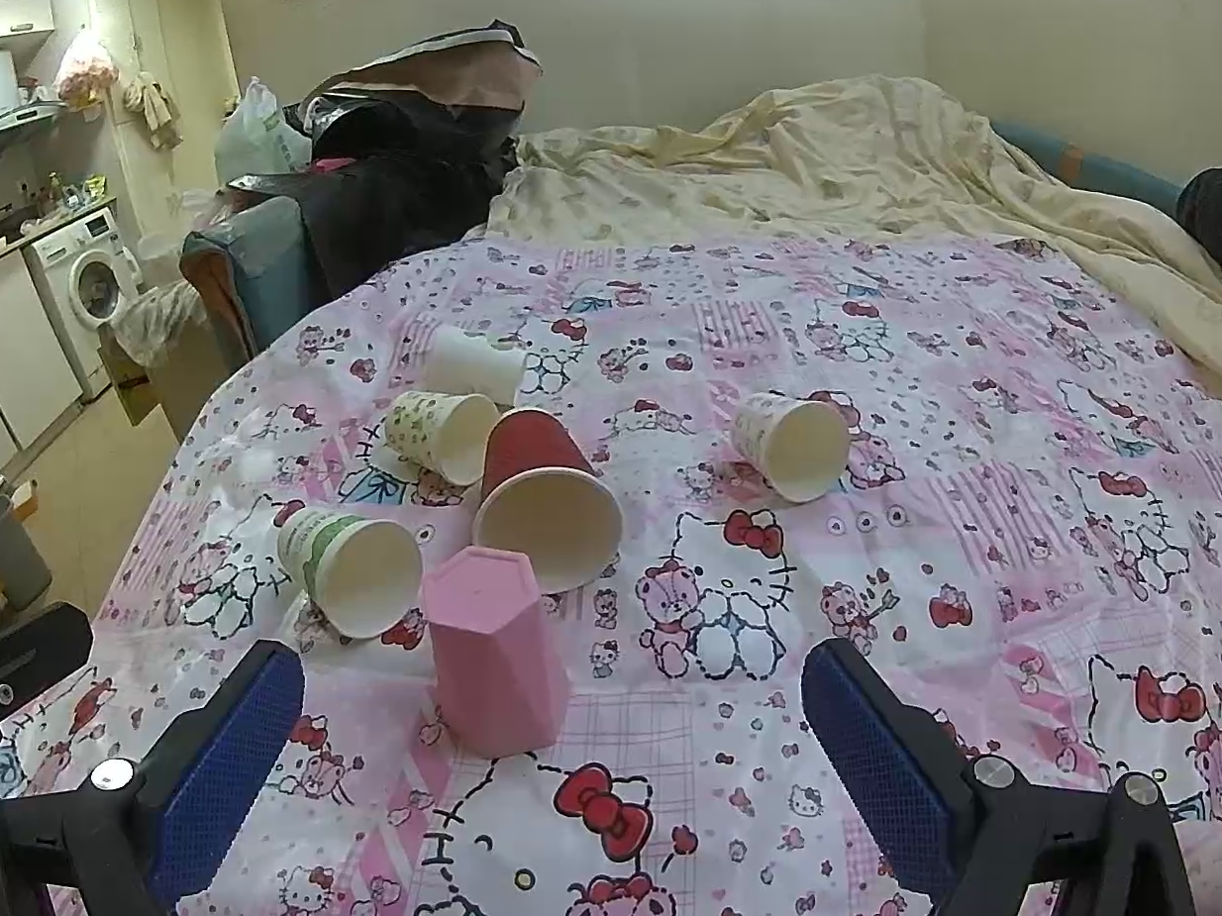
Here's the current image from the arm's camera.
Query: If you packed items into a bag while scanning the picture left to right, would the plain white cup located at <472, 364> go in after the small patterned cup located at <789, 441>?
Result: no
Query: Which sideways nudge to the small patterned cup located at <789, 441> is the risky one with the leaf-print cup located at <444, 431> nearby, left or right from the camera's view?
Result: left
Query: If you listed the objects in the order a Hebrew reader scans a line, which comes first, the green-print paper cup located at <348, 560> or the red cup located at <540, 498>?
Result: the red cup
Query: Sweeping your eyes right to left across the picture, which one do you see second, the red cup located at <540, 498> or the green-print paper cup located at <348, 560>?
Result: the green-print paper cup
